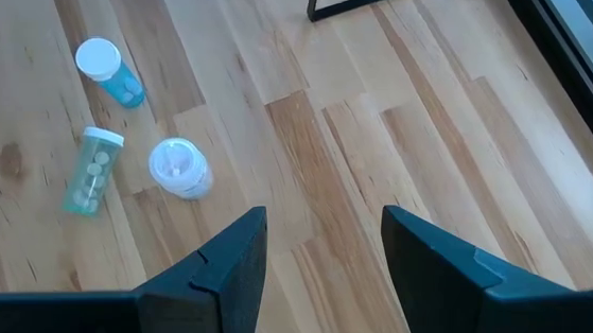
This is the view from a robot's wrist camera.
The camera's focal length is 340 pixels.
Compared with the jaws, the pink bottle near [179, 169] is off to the left.
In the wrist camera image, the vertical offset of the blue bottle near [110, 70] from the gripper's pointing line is 0.032 meters up.
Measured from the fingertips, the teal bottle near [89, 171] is 0.221 meters away.
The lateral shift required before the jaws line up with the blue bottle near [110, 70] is 0.135 meters to the left.
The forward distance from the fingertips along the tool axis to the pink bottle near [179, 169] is 0.103 meters.
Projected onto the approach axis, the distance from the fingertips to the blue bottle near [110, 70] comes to 0.136 meters.
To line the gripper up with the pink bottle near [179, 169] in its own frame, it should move 0.085 meters to the left and 0.025 meters down.
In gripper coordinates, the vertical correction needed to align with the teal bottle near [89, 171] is 0.041 meters down.
